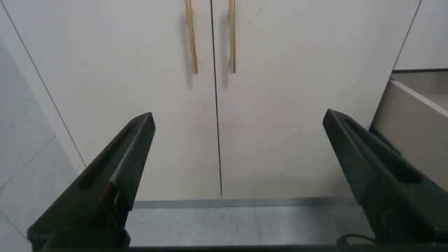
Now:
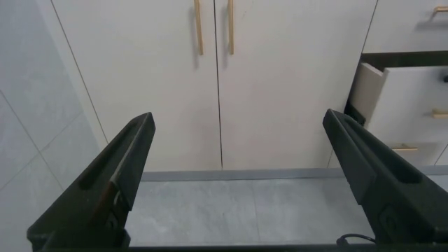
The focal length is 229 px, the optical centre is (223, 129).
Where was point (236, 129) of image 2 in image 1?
[237, 156]
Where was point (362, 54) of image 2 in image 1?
[394, 69]
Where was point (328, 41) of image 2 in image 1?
[353, 56]
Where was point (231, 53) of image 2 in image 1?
[233, 71]
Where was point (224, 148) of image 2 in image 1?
[223, 175]
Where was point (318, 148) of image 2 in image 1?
[332, 175]
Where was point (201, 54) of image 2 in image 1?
[195, 72]
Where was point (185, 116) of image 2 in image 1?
[177, 141]
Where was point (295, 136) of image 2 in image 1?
[307, 162]
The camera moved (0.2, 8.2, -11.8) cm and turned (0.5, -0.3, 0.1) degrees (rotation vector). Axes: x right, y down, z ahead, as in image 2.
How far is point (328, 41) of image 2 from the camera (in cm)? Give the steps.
Same point in image 1: (353, 56)
Lens distortion: small
With the camera's turn undone = (353, 56) rotated by (-0.5, 0.3, -0.1) degrees = (354, 58)
Shift in x = 354 - 328 = 26 px
Pixels from centre = 354 - 223 = 131 px
Depth = (focal length * move right - pixels from centre * move ahead) / shift = (229 * 0.2 - 131 * (-11.8)) / 26 = (45.8 - (-1545.8)) / 26 = 1591.6 / 26 = 61.2 cm
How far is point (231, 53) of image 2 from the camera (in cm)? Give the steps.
Same point in image 1: (233, 71)
Lens distortion: small
With the camera's turn undone = (233, 71) rotated by (-0.5, 0.3, -0.1) degrees = (234, 73)
Shift in y = 73 - 53 = 20 px
Pixels from centre = 73 - 129 = -56 px
Depth = (focal length * move down - pixels from centre * move ahead) / shift = (229 * 8.2 - (-56) * (-11.8)) / 20 = (1877.8 - 660.8) / 20 = 1217 / 20 = 60.9 cm
